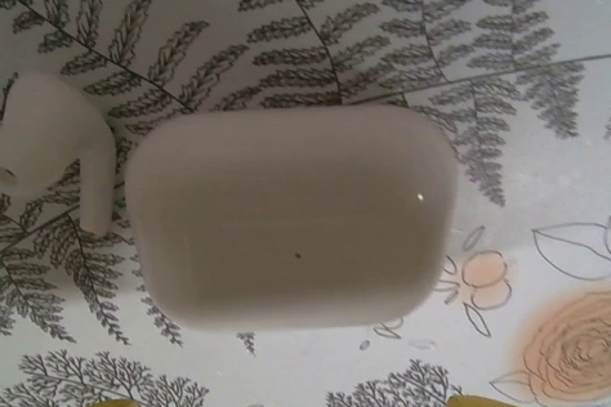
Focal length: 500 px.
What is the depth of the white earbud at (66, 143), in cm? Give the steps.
Actual span ≈ 2.1 cm
Edges: (44, 193), (87, 99)
Span in the image = √((87 - 44)² + (193 - 99)²) = 103 px
Distance from the camera = focal length · actual span / span in the image = 500 · 2.1 / 103 = 10.2 cm
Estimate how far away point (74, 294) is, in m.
0.114
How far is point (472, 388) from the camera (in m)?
0.135
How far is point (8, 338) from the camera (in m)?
0.119
